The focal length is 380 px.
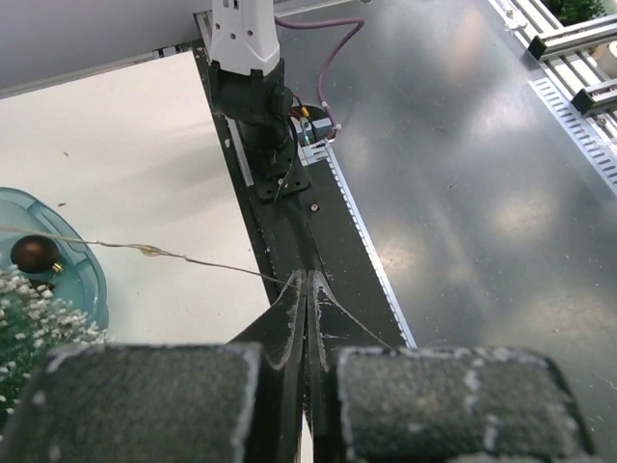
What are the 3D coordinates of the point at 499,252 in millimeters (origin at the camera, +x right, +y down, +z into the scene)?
(236, 22, 471)

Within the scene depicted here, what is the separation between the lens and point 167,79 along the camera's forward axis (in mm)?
613

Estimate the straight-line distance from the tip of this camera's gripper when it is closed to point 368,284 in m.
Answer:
0.317

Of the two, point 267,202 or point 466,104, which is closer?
point 267,202

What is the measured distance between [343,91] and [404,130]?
11.7 centimetres

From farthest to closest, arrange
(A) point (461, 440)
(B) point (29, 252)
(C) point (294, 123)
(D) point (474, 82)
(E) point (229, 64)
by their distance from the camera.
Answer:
(D) point (474, 82), (C) point (294, 123), (B) point (29, 252), (E) point (229, 64), (A) point (461, 440)

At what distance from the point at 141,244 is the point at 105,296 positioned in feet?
0.378

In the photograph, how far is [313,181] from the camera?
0.517 metres

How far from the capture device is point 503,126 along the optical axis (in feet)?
1.815

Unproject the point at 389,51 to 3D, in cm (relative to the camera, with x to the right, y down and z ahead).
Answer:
(13.0, -30.4, 62.2)

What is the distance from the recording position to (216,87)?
41.5 cm

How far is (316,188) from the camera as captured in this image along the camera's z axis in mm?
512

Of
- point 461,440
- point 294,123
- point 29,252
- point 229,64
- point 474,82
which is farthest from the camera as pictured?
point 474,82

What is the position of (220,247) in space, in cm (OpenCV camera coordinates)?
(-11.8, 1.7, 48.5)

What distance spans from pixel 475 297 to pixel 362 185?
0.201 m

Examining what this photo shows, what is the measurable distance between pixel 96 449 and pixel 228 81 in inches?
16.84

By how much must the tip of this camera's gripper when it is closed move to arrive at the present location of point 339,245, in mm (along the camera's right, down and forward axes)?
(37, -4, 328)

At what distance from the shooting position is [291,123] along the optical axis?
0.506 m

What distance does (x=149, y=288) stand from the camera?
0.463 metres

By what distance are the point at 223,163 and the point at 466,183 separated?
341mm

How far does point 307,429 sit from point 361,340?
0.094 feet

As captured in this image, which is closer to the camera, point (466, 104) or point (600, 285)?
point (600, 285)

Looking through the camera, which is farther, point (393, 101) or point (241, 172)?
point (393, 101)

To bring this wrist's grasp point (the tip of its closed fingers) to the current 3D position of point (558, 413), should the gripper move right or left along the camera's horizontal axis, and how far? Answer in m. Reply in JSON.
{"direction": "right", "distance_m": 0.022}

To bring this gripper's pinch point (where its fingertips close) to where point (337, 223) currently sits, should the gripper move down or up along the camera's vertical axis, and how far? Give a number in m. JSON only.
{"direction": "up", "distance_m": 0.032}

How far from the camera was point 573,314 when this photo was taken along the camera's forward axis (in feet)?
1.432

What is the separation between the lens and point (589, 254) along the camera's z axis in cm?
46.8
